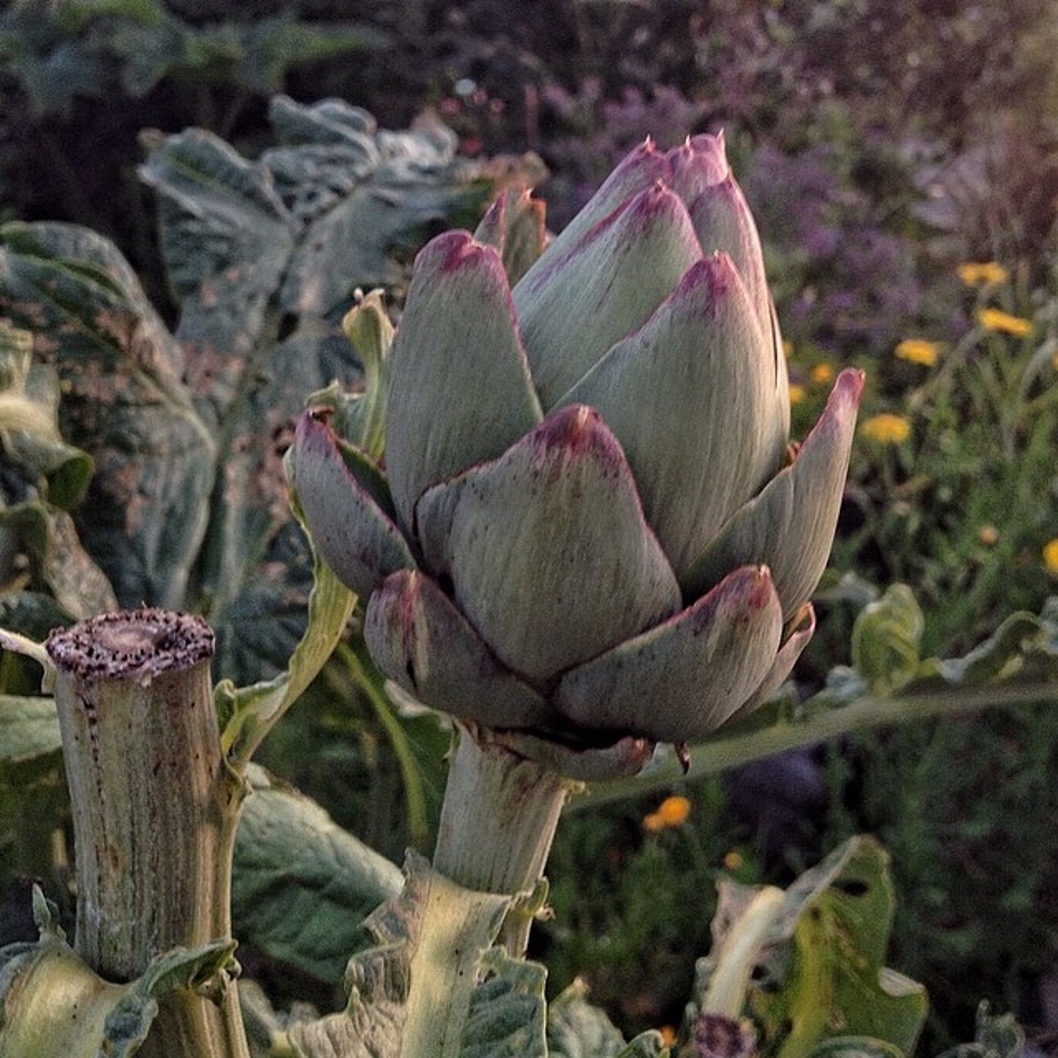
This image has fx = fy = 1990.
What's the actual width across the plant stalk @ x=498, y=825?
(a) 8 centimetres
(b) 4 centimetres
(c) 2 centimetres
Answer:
(c) 2 centimetres
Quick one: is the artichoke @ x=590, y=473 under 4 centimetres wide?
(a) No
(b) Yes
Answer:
(a) No
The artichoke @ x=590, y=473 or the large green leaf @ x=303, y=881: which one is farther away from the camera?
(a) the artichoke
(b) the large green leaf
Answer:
(b) the large green leaf
